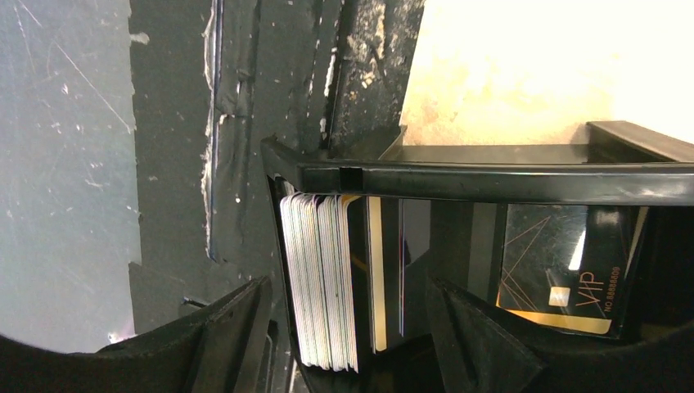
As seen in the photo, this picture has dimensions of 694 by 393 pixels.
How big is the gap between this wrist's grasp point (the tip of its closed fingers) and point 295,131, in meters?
0.086

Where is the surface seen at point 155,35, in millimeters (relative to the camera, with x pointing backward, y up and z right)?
(-181, 85, -102)

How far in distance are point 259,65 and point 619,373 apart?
0.585 ft

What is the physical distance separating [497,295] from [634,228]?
69 millimetres

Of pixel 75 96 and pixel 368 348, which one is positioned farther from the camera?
pixel 75 96

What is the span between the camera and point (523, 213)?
6.64 inches

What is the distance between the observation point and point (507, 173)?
8.9 centimetres

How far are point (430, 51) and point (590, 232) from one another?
11.1 centimetres

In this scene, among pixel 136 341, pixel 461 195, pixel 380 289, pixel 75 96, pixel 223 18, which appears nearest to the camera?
pixel 136 341

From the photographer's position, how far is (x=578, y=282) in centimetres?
17.3

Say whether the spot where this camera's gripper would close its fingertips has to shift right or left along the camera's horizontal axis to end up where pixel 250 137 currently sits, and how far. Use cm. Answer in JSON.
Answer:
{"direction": "left", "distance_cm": 5.3}

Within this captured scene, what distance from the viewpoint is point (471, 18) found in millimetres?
149

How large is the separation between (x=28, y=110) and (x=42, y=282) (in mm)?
141

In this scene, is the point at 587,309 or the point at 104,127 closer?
the point at 587,309

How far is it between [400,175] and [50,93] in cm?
23.4

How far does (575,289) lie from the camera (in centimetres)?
17.4

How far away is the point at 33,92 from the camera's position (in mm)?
213

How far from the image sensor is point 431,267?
0.532 ft

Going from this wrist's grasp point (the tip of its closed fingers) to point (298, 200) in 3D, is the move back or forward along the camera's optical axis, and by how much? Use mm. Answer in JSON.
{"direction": "back", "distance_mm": 18}

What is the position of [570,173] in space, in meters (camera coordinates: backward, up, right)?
(-0.085, 0.007, 0.053)

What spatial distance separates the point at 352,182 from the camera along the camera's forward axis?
3.92 inches

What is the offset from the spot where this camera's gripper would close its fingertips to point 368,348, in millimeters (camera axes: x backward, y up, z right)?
(-1, -26, 9)

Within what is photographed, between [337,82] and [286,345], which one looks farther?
[286,345]

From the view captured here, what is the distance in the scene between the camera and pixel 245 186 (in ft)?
0.666

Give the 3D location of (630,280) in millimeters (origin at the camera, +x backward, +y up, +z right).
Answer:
(-166, -38, 131)

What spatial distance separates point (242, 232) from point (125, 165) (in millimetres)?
83

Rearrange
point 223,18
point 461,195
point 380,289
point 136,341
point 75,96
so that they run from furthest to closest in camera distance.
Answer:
1. point 75,96
2. point 223,18
3. point 380,289
4. point 461,195
5. point 136,341
